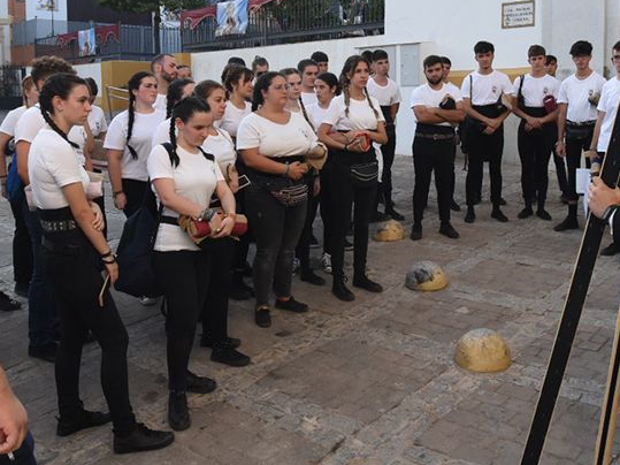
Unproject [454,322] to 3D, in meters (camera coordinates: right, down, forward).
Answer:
(1.06, 0.64, 5.09)

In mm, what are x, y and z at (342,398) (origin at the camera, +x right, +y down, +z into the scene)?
(193, 920, 4043)

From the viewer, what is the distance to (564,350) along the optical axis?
249 centimetres

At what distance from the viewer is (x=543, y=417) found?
8.30ft

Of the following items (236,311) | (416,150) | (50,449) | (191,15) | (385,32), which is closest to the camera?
(50,449)

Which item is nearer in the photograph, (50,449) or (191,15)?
(50,449)

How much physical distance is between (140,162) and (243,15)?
1220 centimetres

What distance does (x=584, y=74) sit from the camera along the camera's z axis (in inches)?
287

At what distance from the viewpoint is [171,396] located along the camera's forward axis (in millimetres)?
3885

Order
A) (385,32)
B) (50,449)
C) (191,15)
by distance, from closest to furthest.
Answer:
(50,449) < (385,32) < (191,15)

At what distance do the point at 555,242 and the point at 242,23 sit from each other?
11.7m

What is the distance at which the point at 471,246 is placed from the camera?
23.1 ft

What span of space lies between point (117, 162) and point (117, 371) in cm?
237

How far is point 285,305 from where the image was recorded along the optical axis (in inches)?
217

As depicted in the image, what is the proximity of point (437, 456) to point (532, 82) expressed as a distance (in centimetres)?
560

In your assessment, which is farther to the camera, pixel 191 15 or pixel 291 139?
pixel 191 15

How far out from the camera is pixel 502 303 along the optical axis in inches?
214

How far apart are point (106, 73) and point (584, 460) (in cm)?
1899

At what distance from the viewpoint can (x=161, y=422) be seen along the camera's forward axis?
3.91 m

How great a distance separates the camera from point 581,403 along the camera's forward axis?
3.84 metres

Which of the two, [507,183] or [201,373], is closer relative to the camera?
[201,373]

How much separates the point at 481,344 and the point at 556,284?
72.1 inches

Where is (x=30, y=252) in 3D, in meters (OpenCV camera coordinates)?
(-2.28, 0.14, 5.98)
